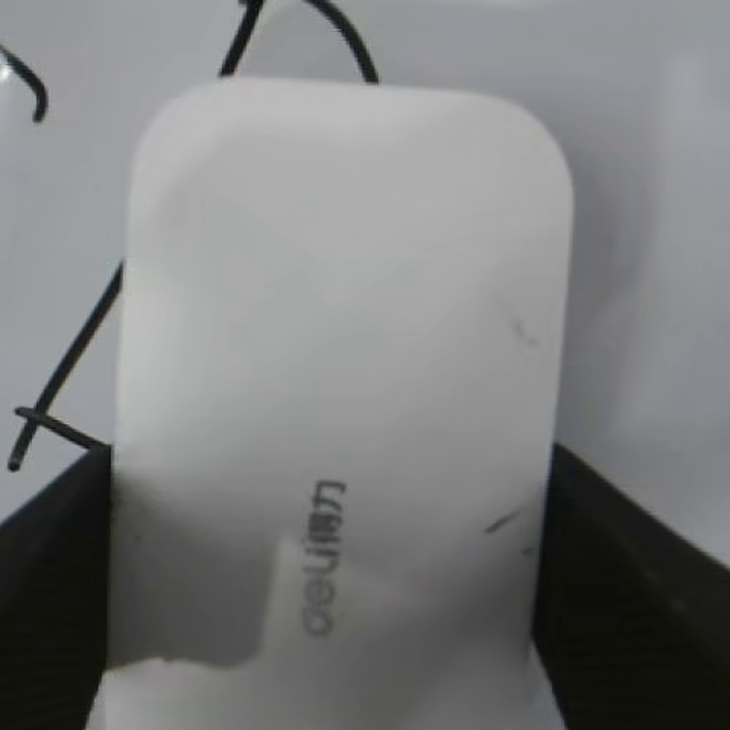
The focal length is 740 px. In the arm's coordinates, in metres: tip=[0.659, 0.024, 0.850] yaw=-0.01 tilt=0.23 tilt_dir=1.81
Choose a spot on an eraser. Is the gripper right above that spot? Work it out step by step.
Eraser: at (341, 382)
Spot straight below the gripper: (321, 493)
Offset right in the picture ≈ 0.003 m
Offset up in the picture ≈ 0.023 m
Picture right, in the arm's axes = (cos(yaw), sin(yaw)) = (cos(-0.01), sin(-0.01)) = (1.000, -0.010)
Picture up, in the arm's axes = (-sin(yaw), cos(yaw)) = (0.010, 1.000)
Move = offset right × picture right + offset up × picture up = 0.003 × (1.000, -0.010) + 0.023 × (0.010, 1.000) = (0.003, 0.023) m
Goal = tip + move = (0.659, 0.024) + (0.003, 0.023) = (0.662, 0.047) m
Distance to move = √(0.003² + 0.023²) = 0.023 m
Lined up (within 0.02 m)? 0.023 ≥ 0.02, so no
